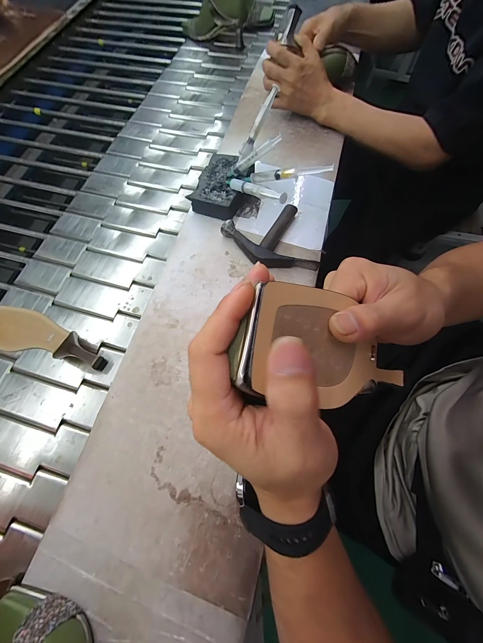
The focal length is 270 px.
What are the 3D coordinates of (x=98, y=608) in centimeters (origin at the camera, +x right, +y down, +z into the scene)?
(-15.0, 30.0, 28.0)

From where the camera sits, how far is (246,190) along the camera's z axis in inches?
17.12

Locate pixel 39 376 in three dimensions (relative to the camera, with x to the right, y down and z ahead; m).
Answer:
(-0.330, 0.090, 0.436)

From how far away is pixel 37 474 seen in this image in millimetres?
382

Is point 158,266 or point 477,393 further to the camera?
point 158,266

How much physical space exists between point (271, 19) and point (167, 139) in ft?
2.191

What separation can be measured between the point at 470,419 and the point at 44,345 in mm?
632

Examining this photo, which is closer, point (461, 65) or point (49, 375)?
point (49, 375)

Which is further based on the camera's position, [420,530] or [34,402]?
[34,402]

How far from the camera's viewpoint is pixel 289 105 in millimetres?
561

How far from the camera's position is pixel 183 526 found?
12.02 inches

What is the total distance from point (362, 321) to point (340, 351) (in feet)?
0.086

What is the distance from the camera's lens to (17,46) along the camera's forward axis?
87.2cm

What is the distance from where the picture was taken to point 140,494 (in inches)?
12.50

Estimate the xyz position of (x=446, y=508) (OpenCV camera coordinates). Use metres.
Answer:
(0.200, 0.183, 0.261)

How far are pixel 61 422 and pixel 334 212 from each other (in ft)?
2.590

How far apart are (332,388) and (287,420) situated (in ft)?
0.234

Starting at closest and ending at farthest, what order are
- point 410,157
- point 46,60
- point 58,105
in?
point 410,157, point 58,105, point 46,60

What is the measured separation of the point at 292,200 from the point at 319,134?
0.693ft

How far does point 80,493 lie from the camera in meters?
0.322

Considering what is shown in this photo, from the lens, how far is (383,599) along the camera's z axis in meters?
0.427

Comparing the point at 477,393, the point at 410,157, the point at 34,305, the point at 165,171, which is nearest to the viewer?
the point at 477,393

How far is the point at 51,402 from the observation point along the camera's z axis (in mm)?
419
